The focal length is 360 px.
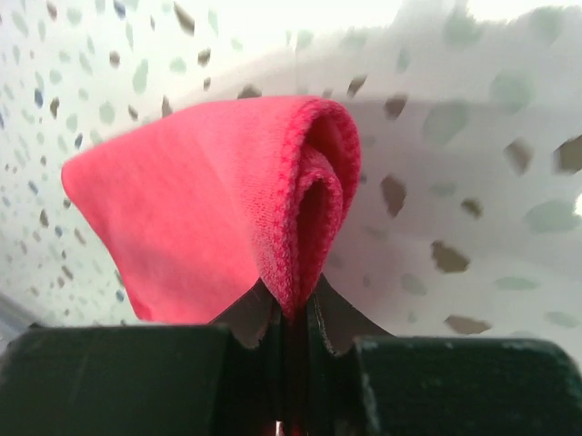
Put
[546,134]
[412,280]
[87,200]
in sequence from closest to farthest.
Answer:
1. [546,134]
2. [412,280]
3. [87,200]

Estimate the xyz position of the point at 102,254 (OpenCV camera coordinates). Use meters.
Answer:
(-0.193, 0.031, 0.350)

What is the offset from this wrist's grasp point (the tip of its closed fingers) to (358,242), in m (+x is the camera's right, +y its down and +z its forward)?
(0.034, -0.007, 0.046)

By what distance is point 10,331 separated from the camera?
0.61 metres

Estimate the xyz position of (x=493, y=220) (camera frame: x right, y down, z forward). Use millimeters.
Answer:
(85, -1, 155)

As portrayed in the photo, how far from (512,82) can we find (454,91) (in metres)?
0.02

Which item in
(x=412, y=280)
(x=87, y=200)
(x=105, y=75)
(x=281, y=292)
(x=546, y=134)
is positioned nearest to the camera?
(x=281, y=292)

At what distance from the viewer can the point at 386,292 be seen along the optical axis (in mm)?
199

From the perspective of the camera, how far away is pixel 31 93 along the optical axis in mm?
302

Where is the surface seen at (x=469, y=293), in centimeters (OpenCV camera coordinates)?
(8.4, 3.4, 17.4)

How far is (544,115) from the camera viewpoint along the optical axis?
0.433ft

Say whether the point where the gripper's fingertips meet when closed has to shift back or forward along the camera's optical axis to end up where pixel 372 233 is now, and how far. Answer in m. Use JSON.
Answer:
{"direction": "forward", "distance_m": 0.039}

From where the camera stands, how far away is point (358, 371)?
33mm

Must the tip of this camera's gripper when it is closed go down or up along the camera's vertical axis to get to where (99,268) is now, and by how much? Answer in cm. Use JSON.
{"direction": "down", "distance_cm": 2.8}

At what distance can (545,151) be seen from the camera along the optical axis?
0.448 ft

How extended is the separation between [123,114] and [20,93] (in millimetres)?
139

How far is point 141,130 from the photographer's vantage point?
0.762 ft

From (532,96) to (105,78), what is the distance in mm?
256

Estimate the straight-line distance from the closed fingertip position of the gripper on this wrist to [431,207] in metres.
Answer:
0.07

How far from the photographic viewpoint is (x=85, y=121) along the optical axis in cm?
27.8

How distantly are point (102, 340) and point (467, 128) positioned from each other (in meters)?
0.15

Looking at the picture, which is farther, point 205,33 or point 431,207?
point 205,33

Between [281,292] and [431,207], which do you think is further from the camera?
[431,207]

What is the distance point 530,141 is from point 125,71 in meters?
0.24

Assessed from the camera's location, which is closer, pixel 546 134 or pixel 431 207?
pixel 546 134

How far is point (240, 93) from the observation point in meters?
0.20

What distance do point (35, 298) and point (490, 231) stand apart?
1.914ft
